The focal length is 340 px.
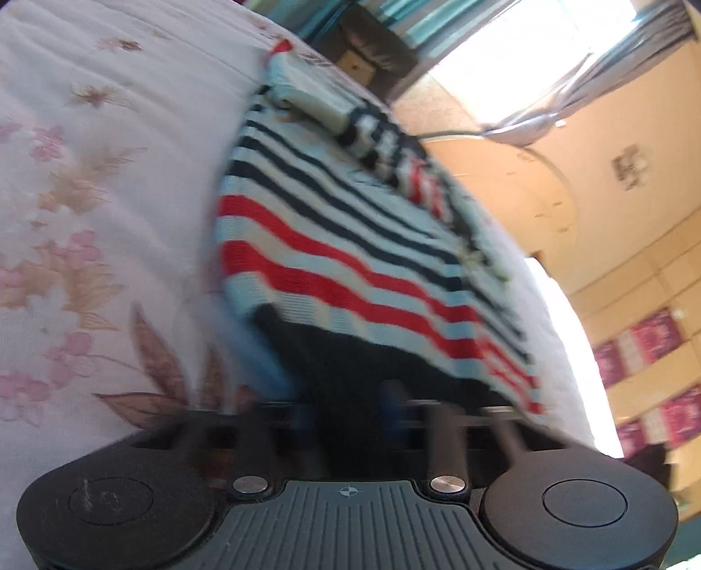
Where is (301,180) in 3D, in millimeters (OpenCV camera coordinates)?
(-32, -69, 214)

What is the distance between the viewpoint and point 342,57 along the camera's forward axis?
3.969ft

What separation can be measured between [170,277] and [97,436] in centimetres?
6.6

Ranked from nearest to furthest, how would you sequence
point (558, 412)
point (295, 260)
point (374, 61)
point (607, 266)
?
point (295, 260) < point (558, 412) < point (374, 61) < point (607, 266)

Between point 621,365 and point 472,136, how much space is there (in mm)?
2240

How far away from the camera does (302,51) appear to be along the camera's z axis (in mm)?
405

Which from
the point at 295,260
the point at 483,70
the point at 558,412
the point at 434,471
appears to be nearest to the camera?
the point at 434,471

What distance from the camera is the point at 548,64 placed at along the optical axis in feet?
4.507

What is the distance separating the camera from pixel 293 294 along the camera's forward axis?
5.81 inches

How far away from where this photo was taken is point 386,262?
0.233 m

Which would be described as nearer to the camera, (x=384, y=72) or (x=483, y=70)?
(x=384, y=72)

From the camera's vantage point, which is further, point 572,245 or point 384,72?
point 572,245

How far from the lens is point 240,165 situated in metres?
0.175

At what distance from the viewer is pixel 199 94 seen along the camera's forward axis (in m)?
0.191

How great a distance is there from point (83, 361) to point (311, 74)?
0.393m

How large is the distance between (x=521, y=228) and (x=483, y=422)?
243.9 cm

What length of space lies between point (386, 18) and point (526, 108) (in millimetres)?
969

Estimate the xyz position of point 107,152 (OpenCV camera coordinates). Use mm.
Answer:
(-112, -64, 117)

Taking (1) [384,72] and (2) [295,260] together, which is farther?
(1) [384,72]

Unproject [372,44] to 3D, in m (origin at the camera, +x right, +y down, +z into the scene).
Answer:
(0.097, -1.058, 1.205)

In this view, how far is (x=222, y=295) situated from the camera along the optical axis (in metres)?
0.129

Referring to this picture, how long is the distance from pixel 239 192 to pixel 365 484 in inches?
5.78

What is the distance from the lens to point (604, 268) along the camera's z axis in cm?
247.7
